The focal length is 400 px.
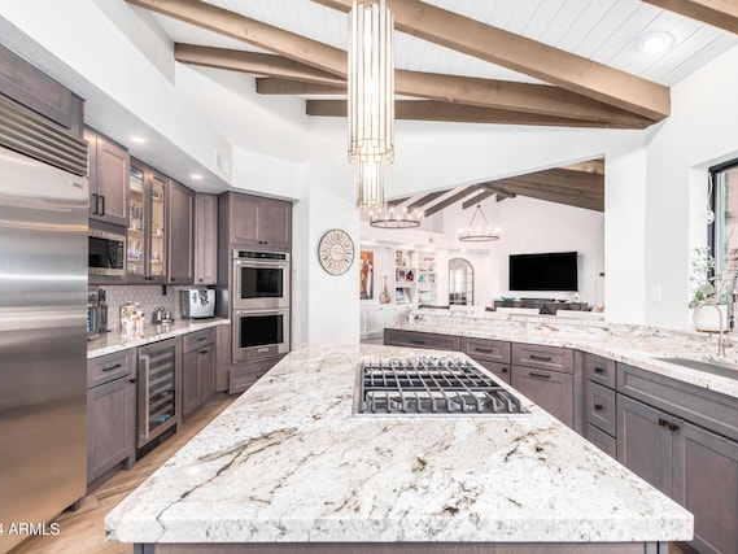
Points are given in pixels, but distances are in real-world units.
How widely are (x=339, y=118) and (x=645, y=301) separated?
3.74 m

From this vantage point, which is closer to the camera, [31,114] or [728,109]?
[31,114]

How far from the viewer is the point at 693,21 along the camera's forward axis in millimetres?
2045

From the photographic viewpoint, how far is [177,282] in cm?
380

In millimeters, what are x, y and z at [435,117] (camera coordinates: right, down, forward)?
(658, -1576, 3931)

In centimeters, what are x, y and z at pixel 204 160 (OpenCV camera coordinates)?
(-141, -100, 348)

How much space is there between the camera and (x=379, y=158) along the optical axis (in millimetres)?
1573

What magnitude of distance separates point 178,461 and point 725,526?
2053 millimetres

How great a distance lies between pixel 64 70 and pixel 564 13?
2.57m

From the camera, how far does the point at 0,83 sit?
175 cm

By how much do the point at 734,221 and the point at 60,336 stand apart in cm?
392

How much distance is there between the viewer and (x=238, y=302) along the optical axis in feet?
14.1

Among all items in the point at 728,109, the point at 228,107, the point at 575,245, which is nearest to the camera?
the point at 728,109

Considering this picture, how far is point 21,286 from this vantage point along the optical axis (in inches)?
70.4

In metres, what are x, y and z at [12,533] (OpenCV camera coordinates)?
(-1.51, 1.09, 1.76)

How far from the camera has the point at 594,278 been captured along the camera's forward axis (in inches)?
341

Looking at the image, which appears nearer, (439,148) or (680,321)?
(680,321)

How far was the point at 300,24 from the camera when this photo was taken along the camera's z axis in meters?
2.78

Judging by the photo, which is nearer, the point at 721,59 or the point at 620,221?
the point at 721,59

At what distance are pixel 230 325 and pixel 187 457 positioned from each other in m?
3.47

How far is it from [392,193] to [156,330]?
286 cm

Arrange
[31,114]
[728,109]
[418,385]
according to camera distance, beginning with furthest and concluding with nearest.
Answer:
[728,109]
[31,114]
[418,385]

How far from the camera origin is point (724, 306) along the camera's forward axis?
2.18 m
